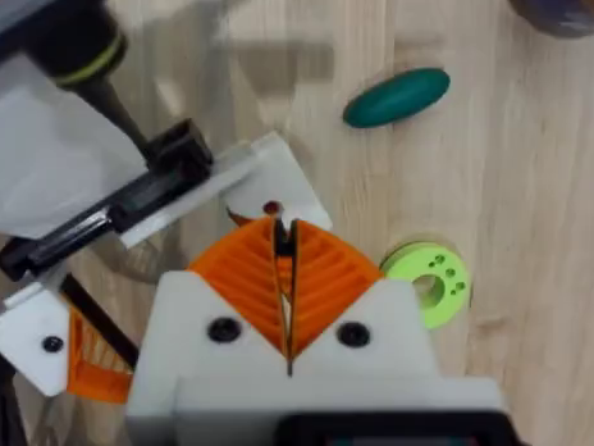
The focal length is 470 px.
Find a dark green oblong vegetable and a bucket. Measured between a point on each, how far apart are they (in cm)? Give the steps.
Dark green oblong vegetable: at (412, 91), depth ≈ 37.5 cm
Bucket: at (571, 10), depth ≈ 34.7 cm
Difference in the image plane ≈ 12.2 cm
Depth difference = 37.5 - 34.7 = 2.8 cm
Straight-line distance = sqrt(difference in the image plane^2 + depth difference^2) = sqrt(12.2^2 + 2.8^2) = 12.5 cm
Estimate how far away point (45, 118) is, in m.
0.13
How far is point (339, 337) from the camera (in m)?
0.14
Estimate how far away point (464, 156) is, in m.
0.43
